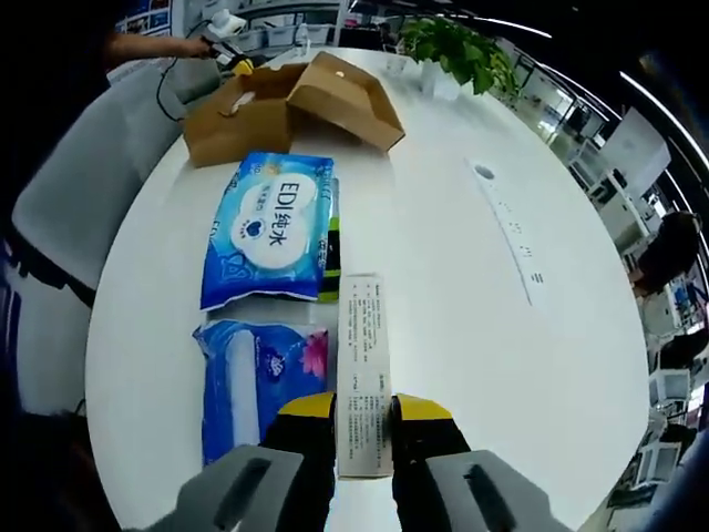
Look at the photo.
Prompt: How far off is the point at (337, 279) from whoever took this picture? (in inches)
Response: 8.1 inches

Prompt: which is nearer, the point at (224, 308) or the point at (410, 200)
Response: the point at (224, 308)

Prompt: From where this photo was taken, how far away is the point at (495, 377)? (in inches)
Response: 7.6 inches

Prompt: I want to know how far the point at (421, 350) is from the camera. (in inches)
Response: 7.7 inches

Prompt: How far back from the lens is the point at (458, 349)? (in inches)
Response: 7.9 inches

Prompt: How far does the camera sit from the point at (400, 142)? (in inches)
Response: 13.4 inches

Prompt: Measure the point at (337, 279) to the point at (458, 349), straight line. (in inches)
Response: 5.1 inches

